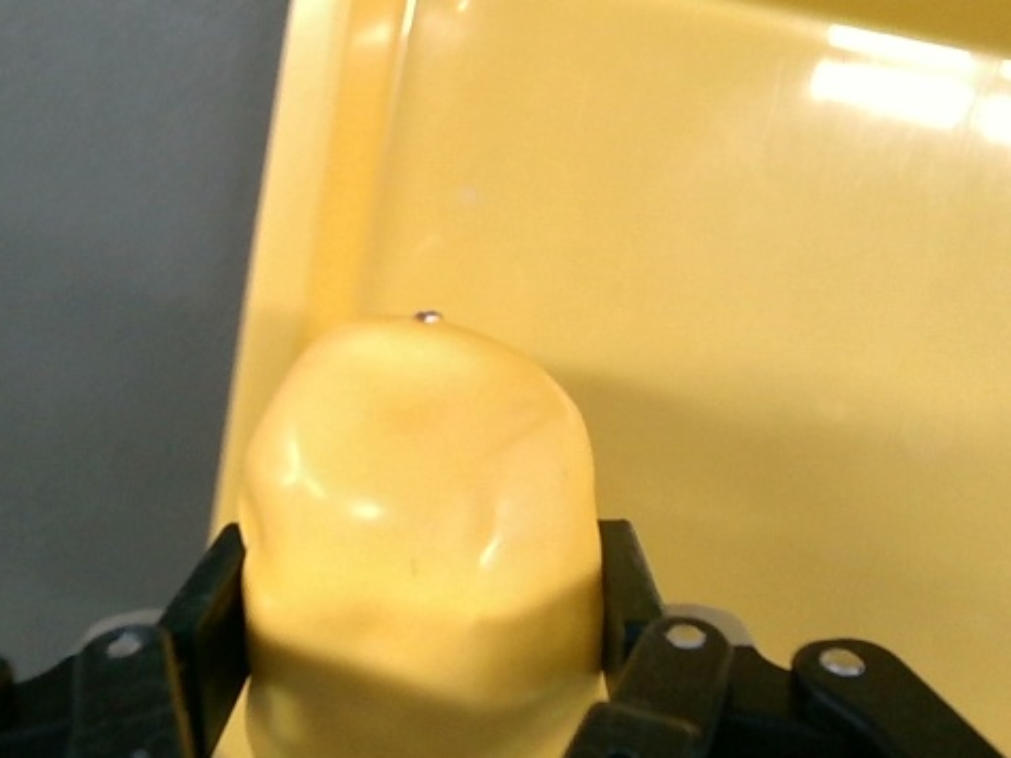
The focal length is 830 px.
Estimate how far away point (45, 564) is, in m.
0.246
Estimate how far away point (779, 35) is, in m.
0.225
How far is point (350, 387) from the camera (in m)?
0.139
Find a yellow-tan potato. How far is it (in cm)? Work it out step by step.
Position in the image: (412, 479)
Edge pixels: (246, 551), (600, 551)
Size in the image = 600 - 246 = 354 px
True size ~ 5.9 cm
Distance = focal length * true size / size in the image = 830 * 5.9 / 354 = 13.8 cm
